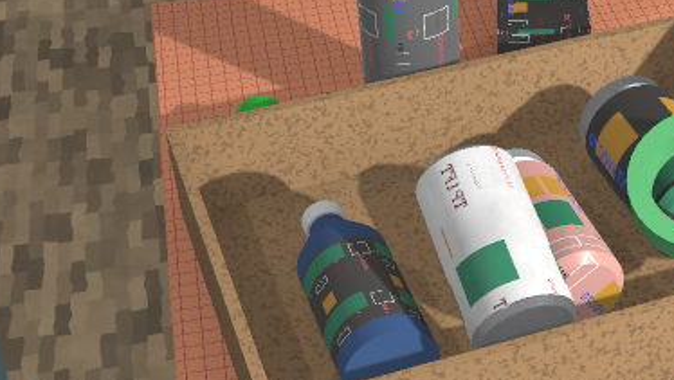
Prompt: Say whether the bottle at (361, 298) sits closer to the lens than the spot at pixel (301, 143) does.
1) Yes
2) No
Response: 1

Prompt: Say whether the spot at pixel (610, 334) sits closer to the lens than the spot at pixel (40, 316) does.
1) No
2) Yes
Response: 2

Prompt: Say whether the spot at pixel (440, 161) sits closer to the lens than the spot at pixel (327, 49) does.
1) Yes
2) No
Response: 1

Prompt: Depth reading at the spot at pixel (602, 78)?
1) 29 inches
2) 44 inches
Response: 2

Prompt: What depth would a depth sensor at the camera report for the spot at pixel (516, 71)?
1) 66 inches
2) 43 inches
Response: 2

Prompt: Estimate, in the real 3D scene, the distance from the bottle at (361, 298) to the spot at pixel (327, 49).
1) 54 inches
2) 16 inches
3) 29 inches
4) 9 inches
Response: 2

